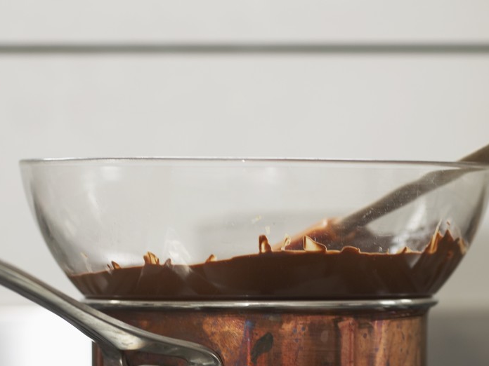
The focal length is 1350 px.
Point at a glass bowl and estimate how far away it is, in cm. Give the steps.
Pixel: (251, 226)
Edges: (36, 218), (473, 231)
Span in pixels = sqrt((473 - 36)^2 + (231 - 218)^2) = 437 px
Actual span: about 20.3 cm
Depth = focal length * actual span / span in pixels = 1350 * 20.3 / 437 = 62.7 cm
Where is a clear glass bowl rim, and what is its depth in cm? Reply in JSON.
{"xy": [266, 160], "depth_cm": 61.1}
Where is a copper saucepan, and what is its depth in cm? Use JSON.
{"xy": [236, 306], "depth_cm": 63.0}
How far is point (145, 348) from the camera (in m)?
0.63
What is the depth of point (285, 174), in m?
0.61
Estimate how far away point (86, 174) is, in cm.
62.9
